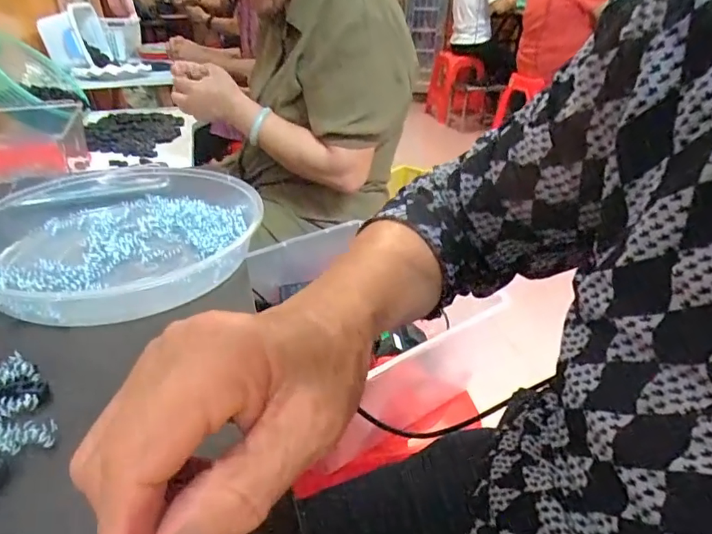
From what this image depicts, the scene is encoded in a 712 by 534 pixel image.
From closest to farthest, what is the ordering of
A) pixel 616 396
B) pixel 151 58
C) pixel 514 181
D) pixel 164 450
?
pixel 164 450 < pixel 616 396 < pixel 514 181 < pixel 151 58

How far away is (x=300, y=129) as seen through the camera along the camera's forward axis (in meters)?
0.798

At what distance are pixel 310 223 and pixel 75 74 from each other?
97.5 cm

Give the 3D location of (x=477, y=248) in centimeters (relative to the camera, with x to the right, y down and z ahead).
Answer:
(7.9, -1.2, 32.5)

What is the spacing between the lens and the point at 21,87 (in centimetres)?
97.0

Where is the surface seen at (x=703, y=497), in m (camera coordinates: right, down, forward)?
(0.119, 0.080, 0.176)

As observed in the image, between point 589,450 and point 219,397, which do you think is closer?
point 219,397

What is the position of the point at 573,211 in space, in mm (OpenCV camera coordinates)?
(116, -30, 270)

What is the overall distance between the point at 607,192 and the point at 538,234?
0.067 m

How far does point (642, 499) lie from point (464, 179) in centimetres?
18.8

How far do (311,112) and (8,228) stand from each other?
45.6 cm

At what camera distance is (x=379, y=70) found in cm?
80.7

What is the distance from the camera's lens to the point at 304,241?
75.0cm

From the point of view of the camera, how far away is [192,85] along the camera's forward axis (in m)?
0.806

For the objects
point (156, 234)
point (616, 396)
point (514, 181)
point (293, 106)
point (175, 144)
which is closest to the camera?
point (616, 396)

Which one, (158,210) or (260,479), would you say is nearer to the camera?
(260,479)

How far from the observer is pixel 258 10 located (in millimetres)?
865

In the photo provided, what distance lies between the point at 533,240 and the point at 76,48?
5.505ft

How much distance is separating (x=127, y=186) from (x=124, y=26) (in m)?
1.594

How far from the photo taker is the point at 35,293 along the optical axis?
0.341 metres

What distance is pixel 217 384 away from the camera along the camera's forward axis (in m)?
0.136

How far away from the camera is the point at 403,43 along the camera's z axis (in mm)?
821

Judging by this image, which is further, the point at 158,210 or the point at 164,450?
the point at 158,210
